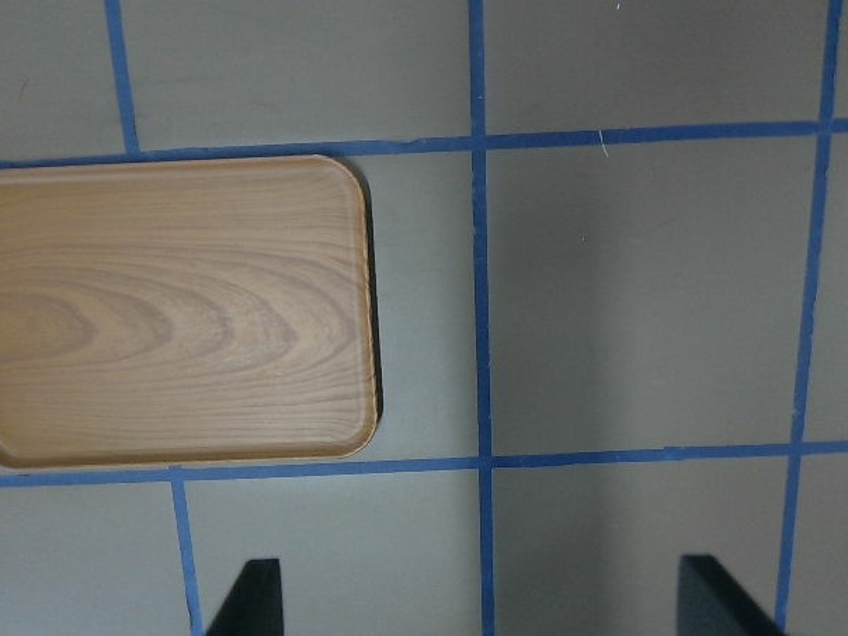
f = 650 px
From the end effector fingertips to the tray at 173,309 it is 38.1 centimeters.
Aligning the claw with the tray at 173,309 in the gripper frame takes 19.7 centimeters to the left and 4.5 centimeters up.
